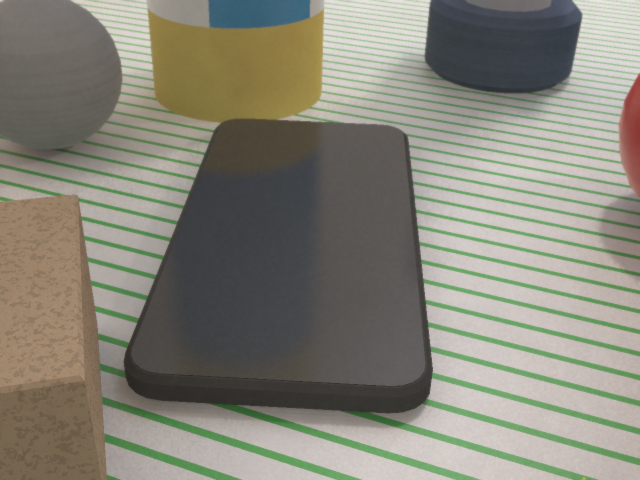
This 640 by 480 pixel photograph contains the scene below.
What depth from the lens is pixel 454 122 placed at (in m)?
0.341

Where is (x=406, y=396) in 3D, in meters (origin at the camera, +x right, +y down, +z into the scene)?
(0.020, 0.037, 0.186)

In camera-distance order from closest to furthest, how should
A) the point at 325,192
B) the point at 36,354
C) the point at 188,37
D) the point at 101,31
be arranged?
1. the point at 36,354
2. the point at 325,192
3. the point at 101,31
4. the point at 188,37

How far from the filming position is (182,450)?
17.8 cm

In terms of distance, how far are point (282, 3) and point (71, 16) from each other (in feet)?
0.266

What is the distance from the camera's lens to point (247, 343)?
19.8 centimetres

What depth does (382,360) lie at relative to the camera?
194 mm

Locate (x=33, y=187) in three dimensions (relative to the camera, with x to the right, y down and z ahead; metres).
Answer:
(-0.101, -0.019, 0.281)

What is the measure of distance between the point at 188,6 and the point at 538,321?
18.3cm

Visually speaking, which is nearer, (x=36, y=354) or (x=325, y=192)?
(x=36, y=354)

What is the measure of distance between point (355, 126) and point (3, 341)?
194 millimetres

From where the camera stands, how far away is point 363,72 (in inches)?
15.36

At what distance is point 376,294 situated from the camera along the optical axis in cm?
21.7

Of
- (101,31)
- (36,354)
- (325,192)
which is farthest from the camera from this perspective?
(101,31)

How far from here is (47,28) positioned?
0.896 feet

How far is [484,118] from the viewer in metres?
0.345

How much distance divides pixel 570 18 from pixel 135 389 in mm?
270

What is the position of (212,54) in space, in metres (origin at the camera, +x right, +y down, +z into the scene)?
(-0.043, -0.074, 0.319)

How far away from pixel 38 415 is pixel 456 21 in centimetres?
28.1

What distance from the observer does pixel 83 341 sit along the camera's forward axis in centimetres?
14.7

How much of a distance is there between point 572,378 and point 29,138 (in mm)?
201

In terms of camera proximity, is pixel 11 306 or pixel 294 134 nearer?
pixel 11 306
